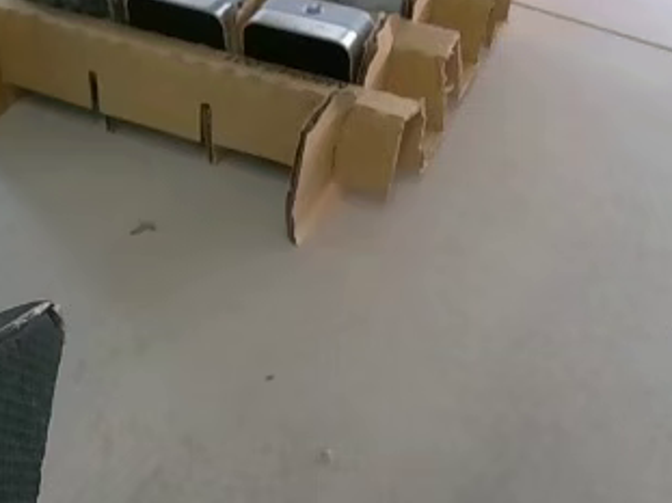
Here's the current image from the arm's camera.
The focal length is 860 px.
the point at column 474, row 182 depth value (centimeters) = 29.9
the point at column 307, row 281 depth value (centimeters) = 26.3
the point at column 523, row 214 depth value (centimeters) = 28.9
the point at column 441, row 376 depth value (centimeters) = 23.9
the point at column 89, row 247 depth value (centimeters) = 26.8
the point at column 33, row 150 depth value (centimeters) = 30.0
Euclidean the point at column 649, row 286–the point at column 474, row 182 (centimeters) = 6.8
